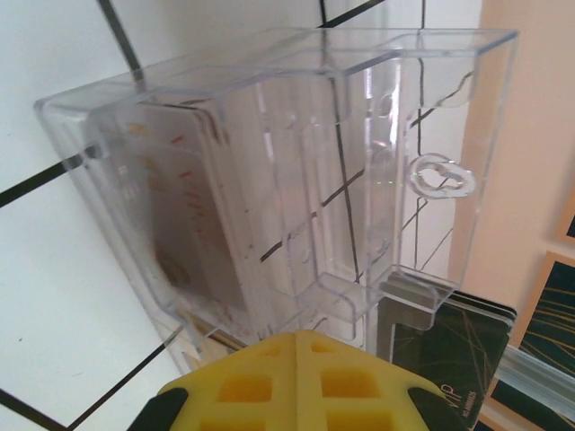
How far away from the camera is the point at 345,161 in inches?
9.09

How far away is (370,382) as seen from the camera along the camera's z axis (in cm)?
6.8

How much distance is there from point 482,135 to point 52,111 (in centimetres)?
39.3

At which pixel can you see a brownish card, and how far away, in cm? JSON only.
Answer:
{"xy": [180, 206], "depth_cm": 10.7}

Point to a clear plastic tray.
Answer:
(296, 180)

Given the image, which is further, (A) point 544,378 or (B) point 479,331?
(A) point 544,378

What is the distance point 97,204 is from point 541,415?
25.82 inches

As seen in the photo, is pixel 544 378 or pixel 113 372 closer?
pixel 113 372

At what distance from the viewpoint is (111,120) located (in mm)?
102

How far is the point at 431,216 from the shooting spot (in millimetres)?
383

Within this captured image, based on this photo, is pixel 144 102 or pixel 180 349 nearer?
pixel 144 102

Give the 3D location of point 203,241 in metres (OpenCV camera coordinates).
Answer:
(-0.026, 0.007, 0.112)

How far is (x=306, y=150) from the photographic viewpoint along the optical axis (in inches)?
7.76

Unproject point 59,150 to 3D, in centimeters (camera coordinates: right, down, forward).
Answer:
(-7.3, -2.2, 11.2)

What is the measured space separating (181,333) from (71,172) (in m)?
0.09

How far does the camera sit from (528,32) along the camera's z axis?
0.992 feet

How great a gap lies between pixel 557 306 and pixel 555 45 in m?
0.33

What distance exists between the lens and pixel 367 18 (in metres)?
0.20

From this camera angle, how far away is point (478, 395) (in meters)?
0.17
